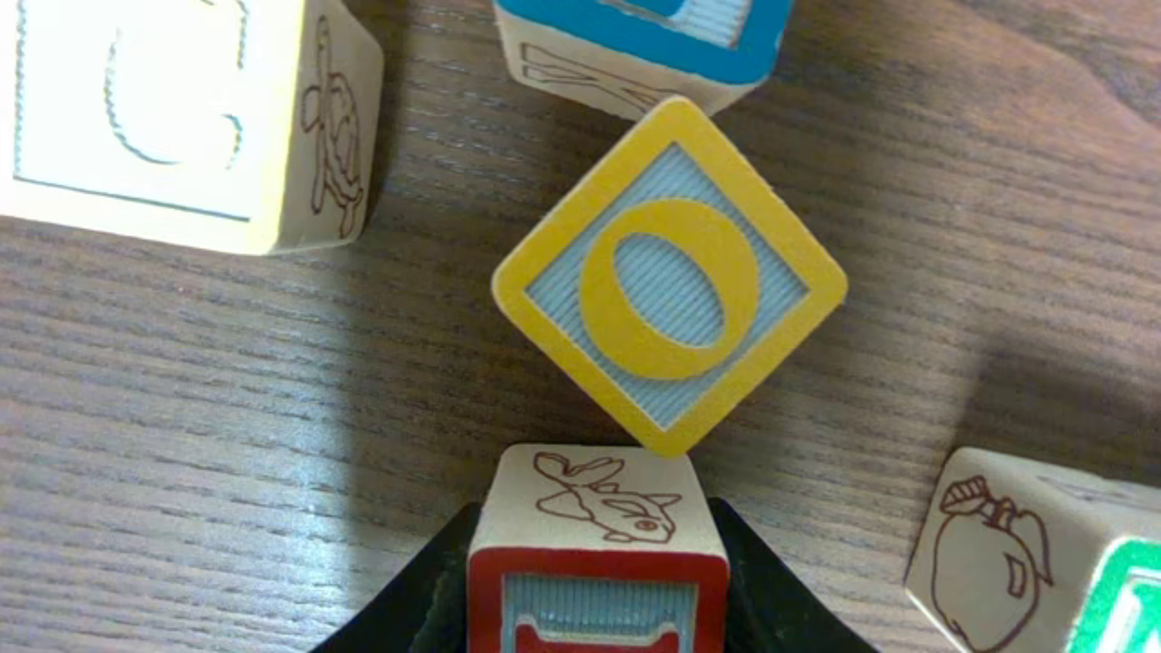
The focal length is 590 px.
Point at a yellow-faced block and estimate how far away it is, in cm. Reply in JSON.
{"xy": [672, 282], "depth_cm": 6.4}
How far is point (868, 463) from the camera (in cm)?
10.3
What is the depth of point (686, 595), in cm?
7.0
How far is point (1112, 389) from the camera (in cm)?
10.4
